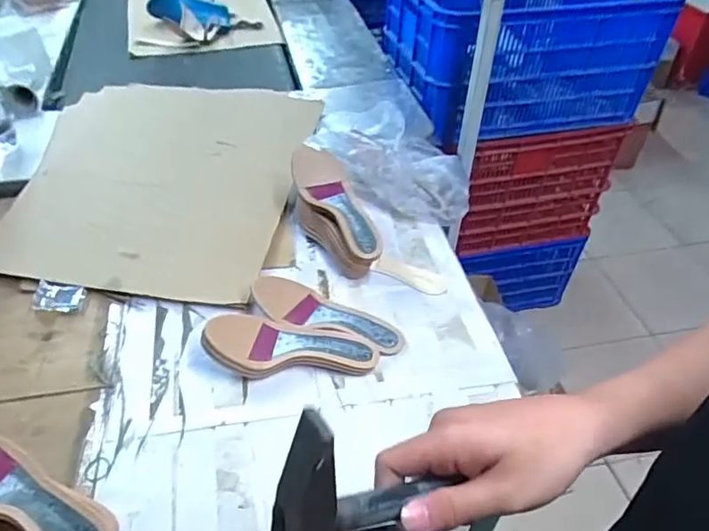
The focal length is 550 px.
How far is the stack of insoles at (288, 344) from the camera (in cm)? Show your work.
Opposite edges: (200, 335), (373, 370)
Physical size ~ 24.2 cm
Apparent size = sqrt((373 - 200)**2 + (370 - 335)**2) = 177 px
Depth = focal length * physical size / apparent size = 550 * 24.2 / 177 = 75.2 cm
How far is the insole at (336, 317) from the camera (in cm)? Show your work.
Opposite edges: (252, 291), (405, 340)
Physical size ~ 23.7 cm
Apparent size = sqrt((405 - 252)**2 + (340 - 291)**2) = 161 px
Depth = focal length * physical size / apparent size = 550 * 23.7 / 161 = 81.0 cm
